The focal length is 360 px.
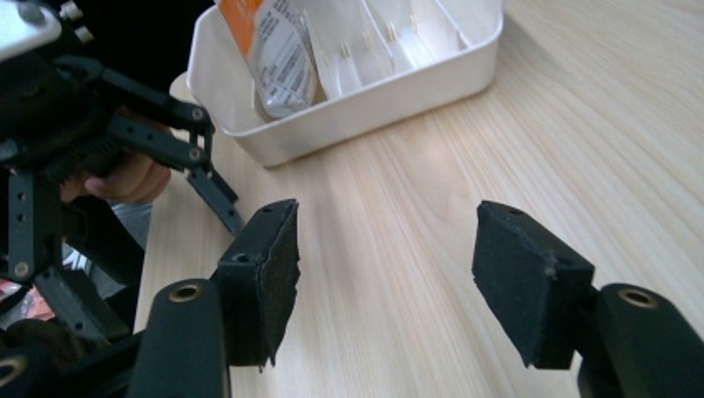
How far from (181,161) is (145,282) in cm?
15.6

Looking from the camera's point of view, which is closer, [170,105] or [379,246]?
[170,105]

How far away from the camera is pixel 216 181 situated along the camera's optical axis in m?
0.181

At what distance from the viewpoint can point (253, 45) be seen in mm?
268

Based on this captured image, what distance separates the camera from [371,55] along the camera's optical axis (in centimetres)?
36.9

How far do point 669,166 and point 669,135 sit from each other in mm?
26

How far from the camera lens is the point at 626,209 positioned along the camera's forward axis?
21.0 cm

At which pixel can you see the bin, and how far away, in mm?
(374,106), 278 mm

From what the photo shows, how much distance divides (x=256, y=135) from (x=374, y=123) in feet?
0.308

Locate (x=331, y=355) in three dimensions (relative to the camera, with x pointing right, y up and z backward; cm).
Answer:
(-1.2, -9.2, -21.2)

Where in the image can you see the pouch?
(278,57)

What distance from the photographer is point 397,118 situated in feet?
0.972

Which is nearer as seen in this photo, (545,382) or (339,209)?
(545,382)

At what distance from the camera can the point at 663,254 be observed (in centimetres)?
19.1

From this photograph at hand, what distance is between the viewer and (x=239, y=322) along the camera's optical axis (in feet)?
0.232

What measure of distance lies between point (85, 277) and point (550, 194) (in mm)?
266

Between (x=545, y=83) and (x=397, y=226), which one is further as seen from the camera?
(x=545, y=83)

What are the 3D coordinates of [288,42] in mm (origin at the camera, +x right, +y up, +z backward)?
(-50, 123, -282)

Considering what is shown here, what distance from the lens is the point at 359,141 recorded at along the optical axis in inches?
12.08
